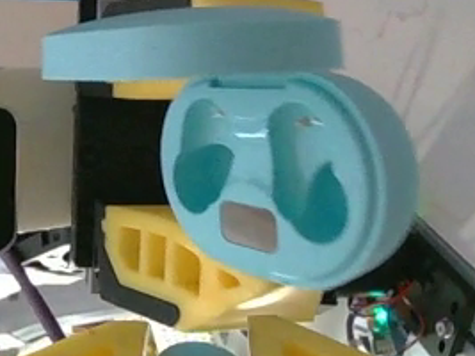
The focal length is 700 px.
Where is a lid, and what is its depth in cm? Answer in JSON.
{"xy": [221, 40], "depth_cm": 9.6}
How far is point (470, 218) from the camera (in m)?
0.499
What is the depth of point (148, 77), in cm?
9.9
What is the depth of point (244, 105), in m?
0.131
